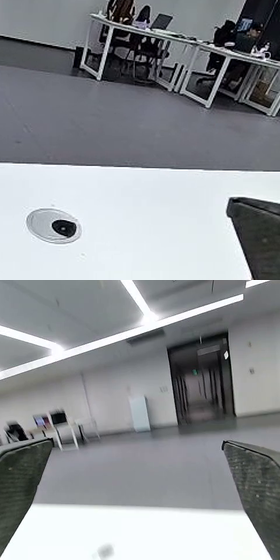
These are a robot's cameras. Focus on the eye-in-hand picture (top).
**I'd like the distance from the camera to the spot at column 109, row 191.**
48.1cm

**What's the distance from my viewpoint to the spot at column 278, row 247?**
7.9cm

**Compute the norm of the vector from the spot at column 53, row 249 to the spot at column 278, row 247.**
28.1cm

